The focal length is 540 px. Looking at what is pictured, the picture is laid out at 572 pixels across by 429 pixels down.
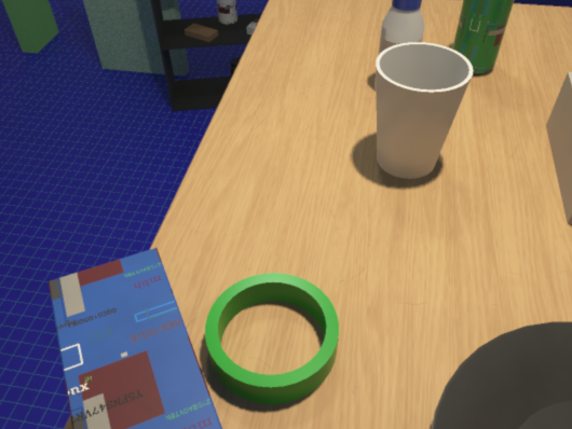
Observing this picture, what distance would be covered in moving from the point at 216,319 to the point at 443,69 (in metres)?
0.306

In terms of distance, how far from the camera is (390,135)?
1.600 feet

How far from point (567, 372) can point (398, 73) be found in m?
0.292

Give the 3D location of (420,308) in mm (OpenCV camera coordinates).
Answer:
(103, 73, 411)

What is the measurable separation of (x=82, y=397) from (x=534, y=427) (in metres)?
0.275

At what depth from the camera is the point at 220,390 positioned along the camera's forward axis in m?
0.366

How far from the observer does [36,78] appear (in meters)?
2.357

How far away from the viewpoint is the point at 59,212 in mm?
1765

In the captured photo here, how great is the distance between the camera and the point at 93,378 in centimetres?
26.5

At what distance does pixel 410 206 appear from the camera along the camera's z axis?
491 mm

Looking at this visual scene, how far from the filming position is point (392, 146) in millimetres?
494

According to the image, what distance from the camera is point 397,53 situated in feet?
1.616

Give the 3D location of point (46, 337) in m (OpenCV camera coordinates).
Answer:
(-0.638, 0.330, 1.429)

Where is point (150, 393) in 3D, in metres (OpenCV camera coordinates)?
(-0.066, 0.087, 0.259)

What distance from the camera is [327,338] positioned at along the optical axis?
366mm
